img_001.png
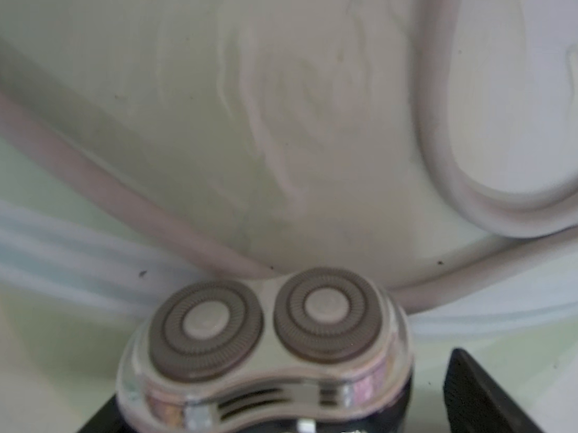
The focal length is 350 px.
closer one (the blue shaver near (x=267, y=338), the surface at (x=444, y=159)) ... The blue shaver near (x=267, y=338)
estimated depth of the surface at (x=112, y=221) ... 92 mm
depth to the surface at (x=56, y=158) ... 87 mm
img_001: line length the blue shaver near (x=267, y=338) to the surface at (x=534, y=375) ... 108 mm
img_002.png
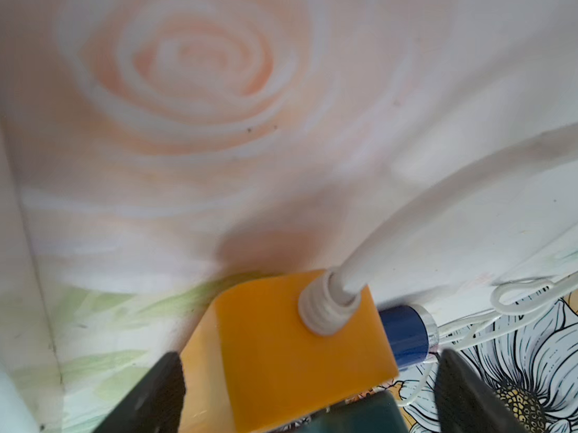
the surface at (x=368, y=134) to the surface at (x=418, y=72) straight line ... 18 mm
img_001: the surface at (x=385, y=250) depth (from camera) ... 103 mm
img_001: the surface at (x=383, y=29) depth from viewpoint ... 87 mm
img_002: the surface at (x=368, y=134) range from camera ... 85 mm
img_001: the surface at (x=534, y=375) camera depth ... 123 mm
